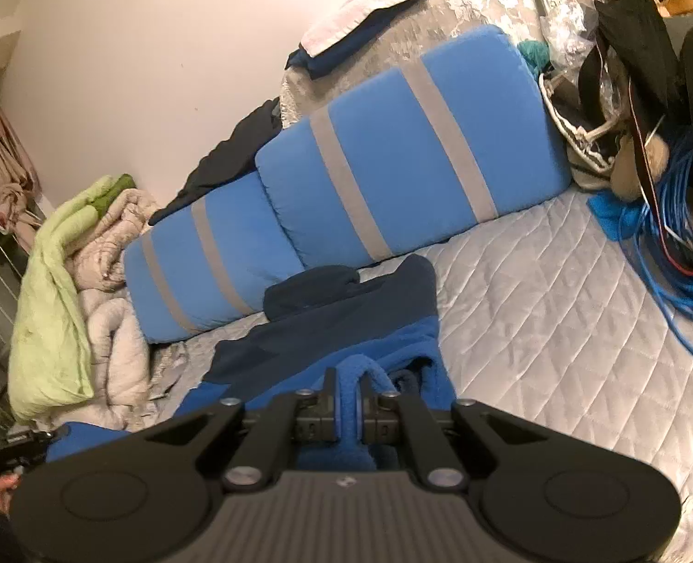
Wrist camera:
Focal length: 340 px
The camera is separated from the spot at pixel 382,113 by 22 in.
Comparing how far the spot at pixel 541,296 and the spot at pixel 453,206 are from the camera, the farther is the spot at pixel 453,206.
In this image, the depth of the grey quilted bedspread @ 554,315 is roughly 14 in.
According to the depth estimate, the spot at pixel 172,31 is 30 in from the camera.
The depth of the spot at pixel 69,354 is 26 in.
